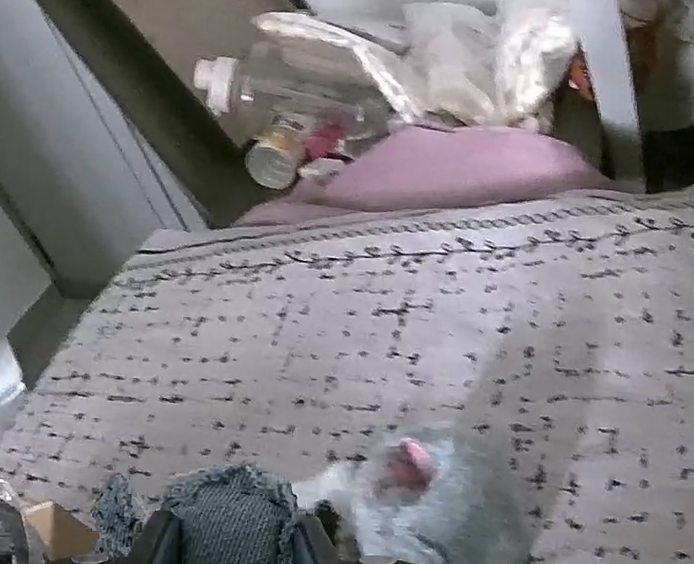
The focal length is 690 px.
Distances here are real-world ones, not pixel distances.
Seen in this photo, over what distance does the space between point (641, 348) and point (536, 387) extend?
0.071 metres

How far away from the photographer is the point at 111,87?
0.710m

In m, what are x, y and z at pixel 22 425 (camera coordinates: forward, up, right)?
(0.545, -0.122, -0.282)

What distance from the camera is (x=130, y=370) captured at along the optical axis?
552mm

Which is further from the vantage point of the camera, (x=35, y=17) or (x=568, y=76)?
(x=35, y=17)

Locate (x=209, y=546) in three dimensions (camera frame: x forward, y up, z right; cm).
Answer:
(12.3, -5.0, -2.6)

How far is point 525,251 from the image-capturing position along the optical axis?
0.502m

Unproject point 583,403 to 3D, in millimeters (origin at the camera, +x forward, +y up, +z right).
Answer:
(382, -67, 140)

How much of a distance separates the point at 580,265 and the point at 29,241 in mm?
1488

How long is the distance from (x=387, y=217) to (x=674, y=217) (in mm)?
248

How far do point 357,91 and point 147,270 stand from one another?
303mm

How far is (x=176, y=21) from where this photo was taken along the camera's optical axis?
0.784 m

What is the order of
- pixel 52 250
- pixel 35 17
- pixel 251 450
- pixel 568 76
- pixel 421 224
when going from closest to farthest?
1. pixel 251 450
2. pixel 421 224
3. pixel 568 76
4. pixel 35 17
5. pixel 52 250

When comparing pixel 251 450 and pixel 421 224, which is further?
pixel 421 224

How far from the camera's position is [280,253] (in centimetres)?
59.4

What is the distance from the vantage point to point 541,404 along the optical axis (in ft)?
1.289

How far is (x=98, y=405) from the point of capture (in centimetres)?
53.1

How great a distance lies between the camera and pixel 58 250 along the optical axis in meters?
1.601

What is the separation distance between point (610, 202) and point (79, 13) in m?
0.577

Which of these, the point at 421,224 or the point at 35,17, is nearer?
the point at 421,224

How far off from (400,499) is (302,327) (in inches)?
8.82

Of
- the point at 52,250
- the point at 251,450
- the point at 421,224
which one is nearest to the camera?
the point at 251,450

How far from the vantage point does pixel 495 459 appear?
0.318m
